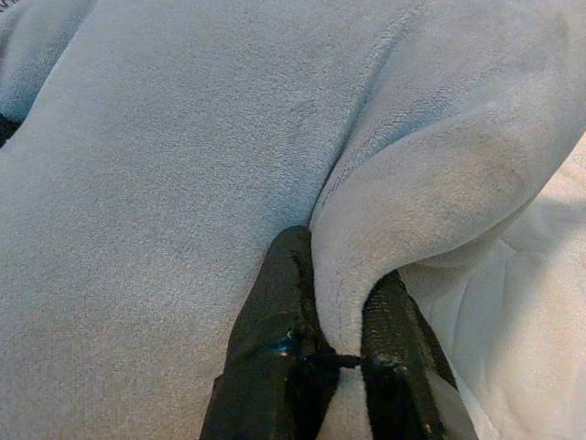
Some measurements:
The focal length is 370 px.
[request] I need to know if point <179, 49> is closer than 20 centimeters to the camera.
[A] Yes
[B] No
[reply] [A]
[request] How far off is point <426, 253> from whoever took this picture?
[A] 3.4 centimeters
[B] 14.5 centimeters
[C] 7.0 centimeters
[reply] [C]
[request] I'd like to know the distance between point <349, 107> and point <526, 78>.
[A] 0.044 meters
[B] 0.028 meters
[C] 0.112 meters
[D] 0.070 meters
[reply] [A]
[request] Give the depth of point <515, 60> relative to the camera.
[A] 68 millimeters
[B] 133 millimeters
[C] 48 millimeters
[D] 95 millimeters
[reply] [D]
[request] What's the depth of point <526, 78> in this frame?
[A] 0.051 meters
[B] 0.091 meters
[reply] [B]
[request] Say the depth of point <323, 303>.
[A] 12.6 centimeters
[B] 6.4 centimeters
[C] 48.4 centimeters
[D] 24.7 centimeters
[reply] [B]
